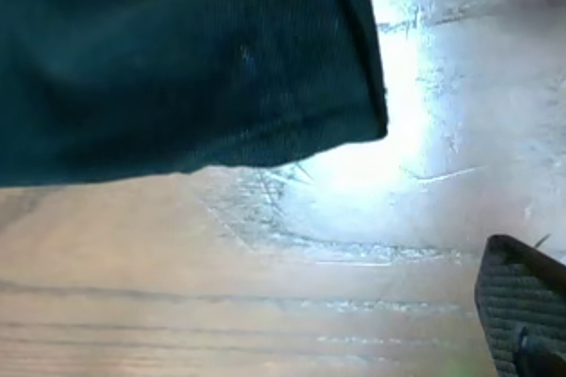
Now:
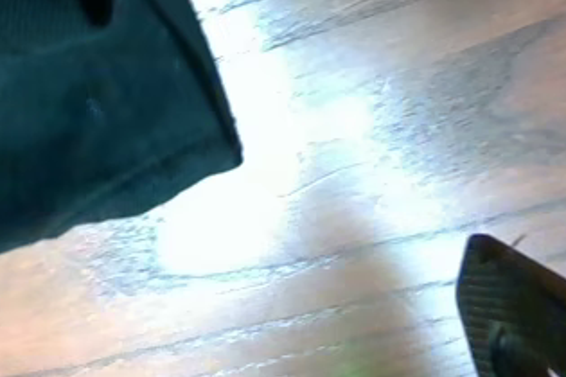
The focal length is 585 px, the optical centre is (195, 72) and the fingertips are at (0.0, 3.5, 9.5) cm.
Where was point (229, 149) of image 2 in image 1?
[374, 120]
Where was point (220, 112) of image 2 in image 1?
[372, 80]
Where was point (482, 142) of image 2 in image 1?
out of view
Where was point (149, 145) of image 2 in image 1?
[295, 101]
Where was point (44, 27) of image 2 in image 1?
out of view
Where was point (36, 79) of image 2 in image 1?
[196, 19]
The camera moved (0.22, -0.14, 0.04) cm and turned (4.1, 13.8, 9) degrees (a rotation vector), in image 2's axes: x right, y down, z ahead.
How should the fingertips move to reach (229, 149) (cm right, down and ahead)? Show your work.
In image 1: (374, 120)
Lens distortion: small
Corrected for the turn = (374, 120) rotated by (-4.1, -13.8, -9) degrees = (237, 143)
Shift in x = 237 - 229 = 8 px, too small to triangulate
Depth ≈ 14.0 cm
Right of the camera = (x - centre x) · depth / focal length = (229 - 195) · 14.0 / 585 = 0.8 cm
Down from the camera = (y - centre y) · depth / focal length = (149 - 72) · 14.0 / 585 = 1.8 cm
From the fingertips = (right, down, depth) - fingertips = (0.8, 1.8, 14.0) - (0.0, 3.5, 9.5) = (0.8, -1.7, 4.5) cm
Is that point where the fingertips would close? no
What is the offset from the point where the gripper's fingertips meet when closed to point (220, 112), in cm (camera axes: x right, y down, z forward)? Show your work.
In image 1: (372, 80)
Lens distortion: small
Corrected for the turn = (372, 80) rotated by (-4.1, -13.8, -9) degrees = (229, 105)
Shift in x = 229 - 220 = 9 px, too small to triangulate
Depth ≈ 13.4 cm
Right of the camera = (x - centre x) · depth / focal length = (220 - 195) · 13.4 / 585 = 0.6 cm
Down from the camera = (y - centre y) · depth / focal length = (112 - 72) · 13.4 / 585 = 0.9 cm
From the fingertips = (right, down, depth) - fingertips = (0.6, 0.9, 13.4) - (0.0, 3.5, 9.5) = (0.6, -2.6, 3.9) cm
Is that point where the fingertips would close? no
